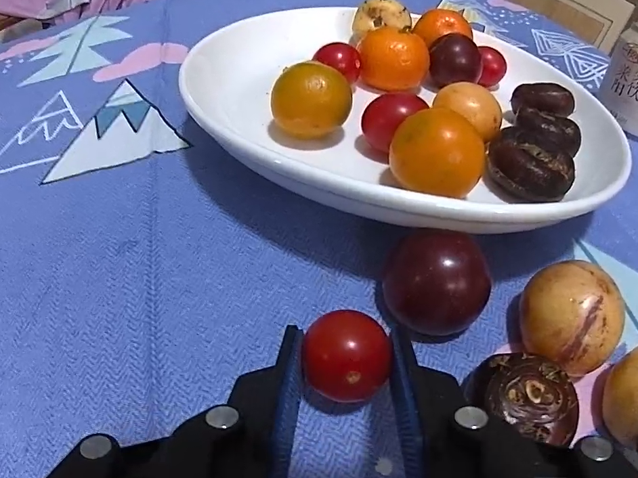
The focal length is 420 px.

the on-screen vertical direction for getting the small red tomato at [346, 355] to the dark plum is up
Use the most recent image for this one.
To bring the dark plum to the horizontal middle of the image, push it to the left.
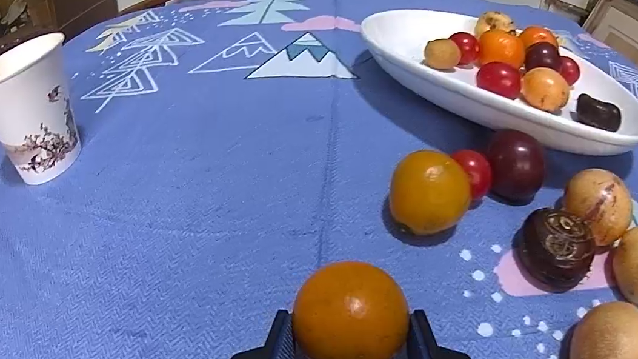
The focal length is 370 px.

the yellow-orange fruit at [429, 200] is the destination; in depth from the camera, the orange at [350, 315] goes farther
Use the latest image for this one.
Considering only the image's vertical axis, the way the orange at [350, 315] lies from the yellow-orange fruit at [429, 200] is down.
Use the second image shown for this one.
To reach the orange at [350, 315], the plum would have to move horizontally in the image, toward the left.
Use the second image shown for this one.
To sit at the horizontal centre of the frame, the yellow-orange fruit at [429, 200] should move left.
